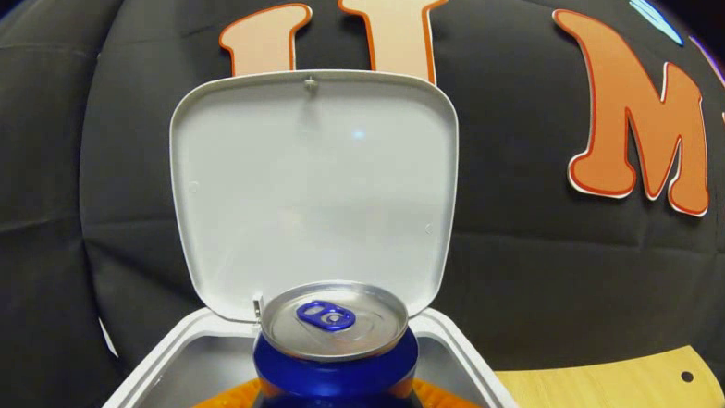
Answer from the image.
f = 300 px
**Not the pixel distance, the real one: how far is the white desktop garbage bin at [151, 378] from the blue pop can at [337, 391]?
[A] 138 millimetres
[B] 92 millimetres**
[A]

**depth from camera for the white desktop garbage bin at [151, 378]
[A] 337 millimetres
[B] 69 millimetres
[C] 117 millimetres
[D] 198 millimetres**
[C]

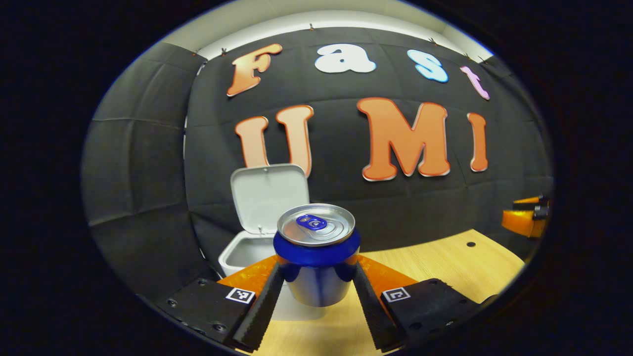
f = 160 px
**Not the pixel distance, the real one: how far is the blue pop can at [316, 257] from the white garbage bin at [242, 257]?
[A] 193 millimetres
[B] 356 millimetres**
[B]

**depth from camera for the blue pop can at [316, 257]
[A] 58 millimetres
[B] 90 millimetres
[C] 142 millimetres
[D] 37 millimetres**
[B]

